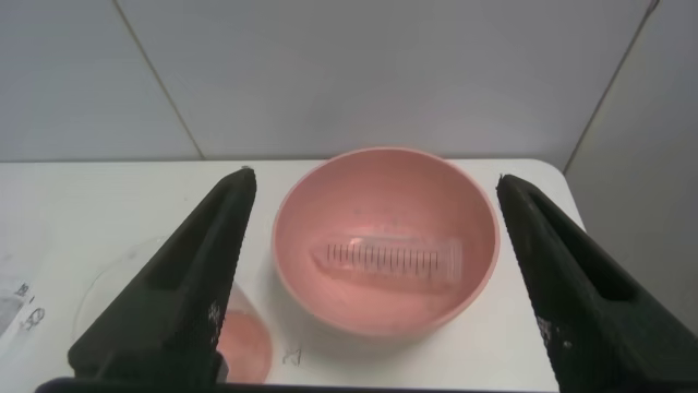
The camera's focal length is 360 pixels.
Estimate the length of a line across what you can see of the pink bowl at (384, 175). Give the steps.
True size ~ 14.6 cm
Edges: (274, 242), (497, 242)
Size in the image = 497 - 274 = 223 px
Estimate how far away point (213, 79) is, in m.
0.330
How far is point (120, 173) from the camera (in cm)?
41.5
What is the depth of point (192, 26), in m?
0.292
